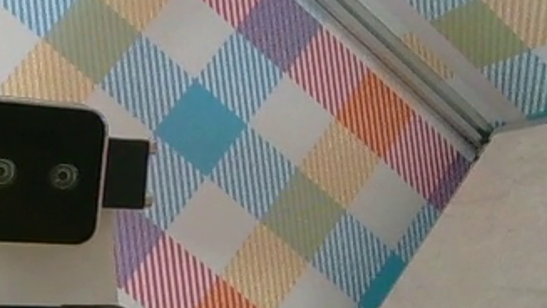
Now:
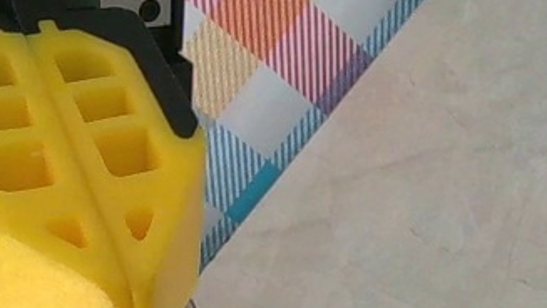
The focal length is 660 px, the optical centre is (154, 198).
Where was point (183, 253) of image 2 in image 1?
moved
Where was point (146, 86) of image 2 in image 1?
moved
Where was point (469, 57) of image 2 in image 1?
out of view
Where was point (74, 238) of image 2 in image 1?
moved
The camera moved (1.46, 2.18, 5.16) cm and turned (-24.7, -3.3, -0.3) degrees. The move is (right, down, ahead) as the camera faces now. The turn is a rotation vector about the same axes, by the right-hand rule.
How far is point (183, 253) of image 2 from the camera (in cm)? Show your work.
In image 1: it moved, so can't triangulate
Estimated depth ~ 10.8 cm
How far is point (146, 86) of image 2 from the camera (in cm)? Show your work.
In image 1: it moved, so can't triangulate
Estimated depth ~ 12.4 cm
